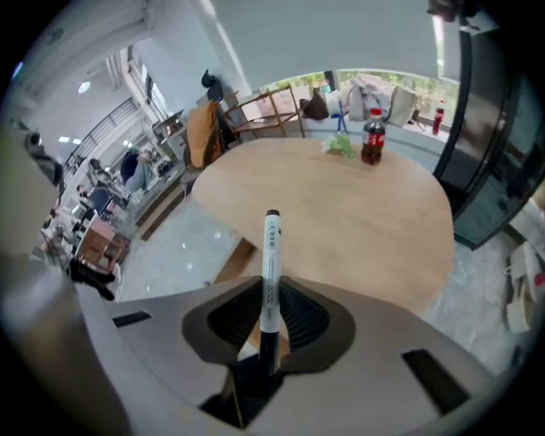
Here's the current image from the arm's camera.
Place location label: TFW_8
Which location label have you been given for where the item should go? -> TFW_8
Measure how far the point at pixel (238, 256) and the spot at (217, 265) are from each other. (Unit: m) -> That's roughly 0.573 metres.
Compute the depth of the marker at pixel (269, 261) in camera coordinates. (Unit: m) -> Somewhere near 0.113 metres.
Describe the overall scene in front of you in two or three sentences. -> A black gripper is in front of a light wooden table with rounded edges, with a white and black marker upright between its jaws. A bottle of dark drink with a red cap and label stands near the far edge of the table, beside something pale green. Behind it are a chair, a window ledge with assorted items, and a large, busy room off to the left.
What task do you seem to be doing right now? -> Holding or moving a marker
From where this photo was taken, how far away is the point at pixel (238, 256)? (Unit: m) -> I'd estimate 0.375 metres.
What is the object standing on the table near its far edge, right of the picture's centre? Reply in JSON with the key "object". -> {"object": "bottle of dark drink with a red cap and label"}
